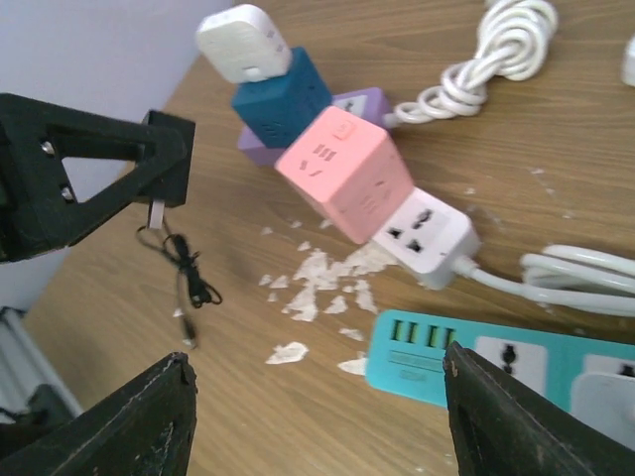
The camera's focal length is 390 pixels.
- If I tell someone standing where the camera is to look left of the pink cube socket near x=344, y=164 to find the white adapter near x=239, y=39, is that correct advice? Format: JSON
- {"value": "yes"}
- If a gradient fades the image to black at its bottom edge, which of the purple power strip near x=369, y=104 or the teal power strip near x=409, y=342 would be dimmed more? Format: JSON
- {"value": "the teal power strip"}
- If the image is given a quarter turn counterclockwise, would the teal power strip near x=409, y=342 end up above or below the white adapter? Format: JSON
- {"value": "above"}
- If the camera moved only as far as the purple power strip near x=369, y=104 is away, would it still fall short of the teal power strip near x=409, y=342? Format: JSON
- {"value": "no"}
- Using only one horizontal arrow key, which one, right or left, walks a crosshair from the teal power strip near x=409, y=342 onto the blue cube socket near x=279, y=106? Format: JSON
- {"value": "left"}
